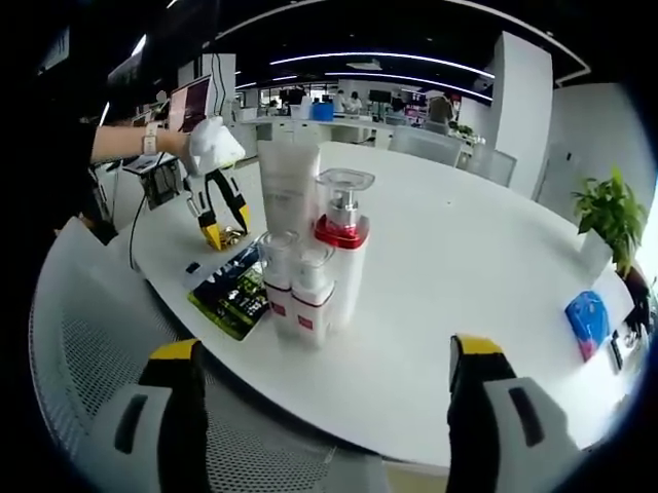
The camera's distance to the spot at [167, 385] comes out to 5.5 cm.
In terms of distance to the camera, between the spot at [231, 114] and the spot at [205, 195] the larger belongs to the spot at [231, 114].
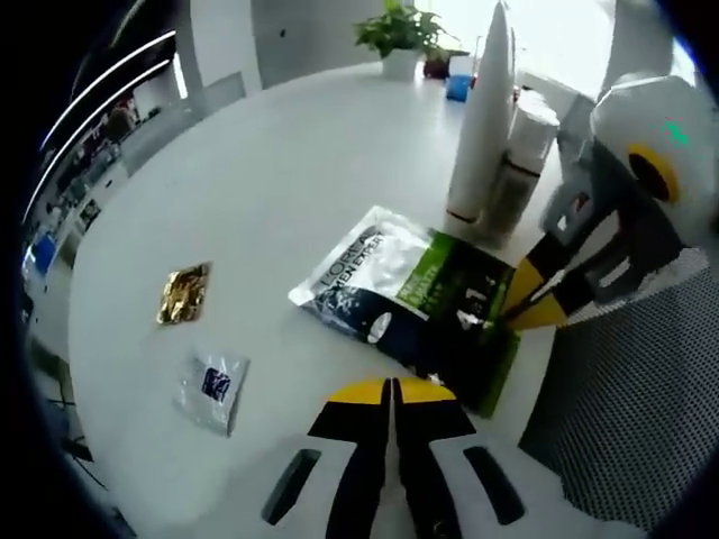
The camera's distance to the spot at [201, 335] comes out to 14.7 cm.
In terms of distance to the camera, between the spot at [367, 184] and the spot at [330, 366] the larger belongs to the spot at [367, 184].
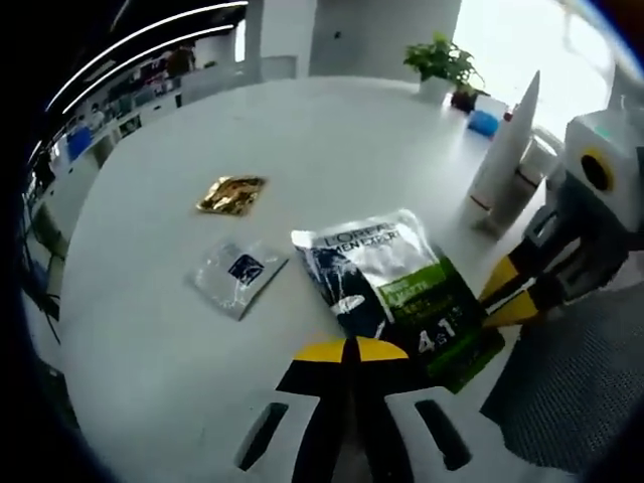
The camera's distance to the spot at [242, 283] comes out to 14.1 cm.
In terms of distance to the camera, between the spot at [189, 390] and the spot at [502, 363] the larger belongs to the spot at [502, 363].
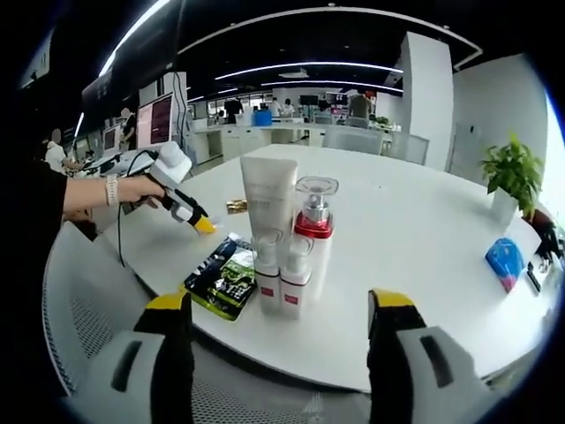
The camera's distance to the spot at [312, 336] comes out to 18.5 cm.
In terms of distance to the camera, between the spot at [384, 163] and the spot at [139, 139] the larger belongs to the spot at [384, 163].
